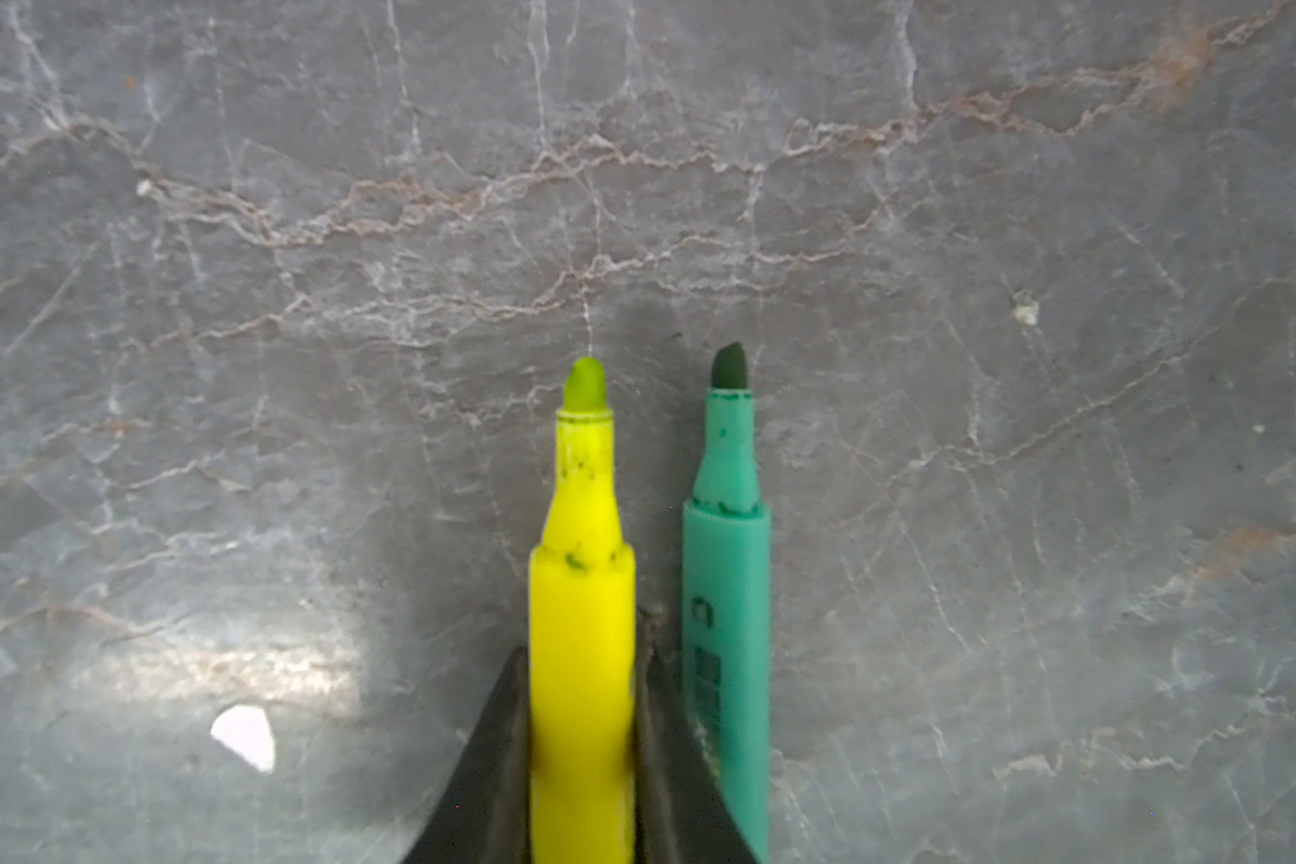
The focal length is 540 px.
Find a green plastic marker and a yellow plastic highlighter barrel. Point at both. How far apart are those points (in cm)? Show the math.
Green plastic marker: pixel (726, 574), depth ~ 8.8 cm
Yellow plastic highlighter barrel: pixel (583, 590), depth ~ 7.3 cm
Difference in the image plane ~ 2.4 cm
Depth difference = 8.8 - 7.3 = 1.5 cm
Total distance = sqrt(difference in the image plane**2 + depth difference**2) = sqrt(2.4**2 + 1.5**2) = 2.8 cm
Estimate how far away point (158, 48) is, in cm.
8.4
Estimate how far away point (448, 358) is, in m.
0.09
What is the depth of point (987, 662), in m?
0.11
